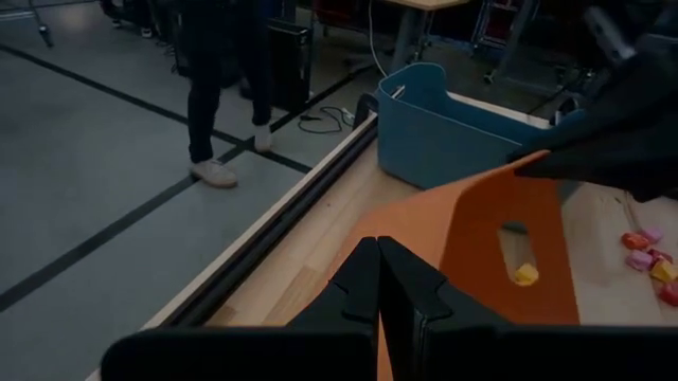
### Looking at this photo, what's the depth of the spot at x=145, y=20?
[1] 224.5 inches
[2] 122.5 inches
2

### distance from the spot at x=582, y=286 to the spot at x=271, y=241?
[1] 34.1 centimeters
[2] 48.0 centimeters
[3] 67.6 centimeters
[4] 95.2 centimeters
1

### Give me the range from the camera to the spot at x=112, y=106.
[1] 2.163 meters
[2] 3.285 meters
1

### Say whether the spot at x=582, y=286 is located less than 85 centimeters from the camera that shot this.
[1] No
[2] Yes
2

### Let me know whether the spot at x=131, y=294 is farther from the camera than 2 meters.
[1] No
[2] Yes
1

